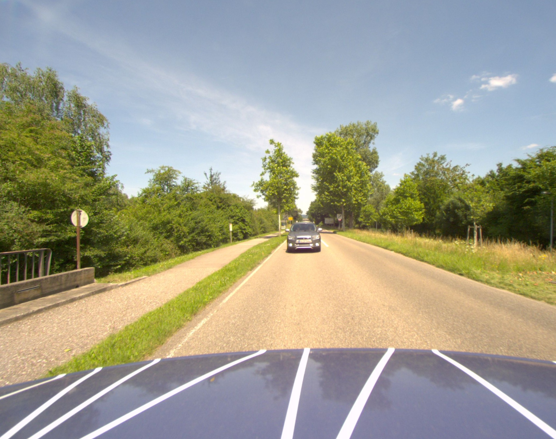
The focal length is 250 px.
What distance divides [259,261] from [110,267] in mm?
5413

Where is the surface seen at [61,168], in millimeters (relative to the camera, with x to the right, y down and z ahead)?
(-6522, -1550, 8537)

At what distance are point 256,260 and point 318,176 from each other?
88.2ft

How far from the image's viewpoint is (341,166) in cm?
3435

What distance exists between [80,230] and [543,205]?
24245 mm

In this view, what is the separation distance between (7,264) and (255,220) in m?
30.9

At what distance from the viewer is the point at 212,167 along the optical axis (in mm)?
30787

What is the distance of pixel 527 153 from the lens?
18.8 metres

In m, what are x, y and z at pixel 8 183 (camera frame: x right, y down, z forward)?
(-7.50, -1.02, 8.06)

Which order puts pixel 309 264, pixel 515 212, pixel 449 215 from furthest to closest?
pixel 449 215 > pixel 515 212 > pixel 309 264

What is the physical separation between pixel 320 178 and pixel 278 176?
9.97 meters

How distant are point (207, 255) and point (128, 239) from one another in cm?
412

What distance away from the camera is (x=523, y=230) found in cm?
1886

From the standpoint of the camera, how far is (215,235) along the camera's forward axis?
19.9m

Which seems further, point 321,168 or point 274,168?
point 321,168

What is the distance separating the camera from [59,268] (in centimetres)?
842

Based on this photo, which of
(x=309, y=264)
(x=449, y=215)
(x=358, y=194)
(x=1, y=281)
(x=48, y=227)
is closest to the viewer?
(x=1, y=281)

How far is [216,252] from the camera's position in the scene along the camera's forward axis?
16567 millimetres

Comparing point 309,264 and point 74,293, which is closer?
point 74,293

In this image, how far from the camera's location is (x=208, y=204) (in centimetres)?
2662

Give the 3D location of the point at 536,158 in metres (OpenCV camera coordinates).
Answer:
(21.17, -4.99, 17.98)

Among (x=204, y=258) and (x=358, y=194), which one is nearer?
(x=204, y=258)

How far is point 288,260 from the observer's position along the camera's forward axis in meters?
11.1
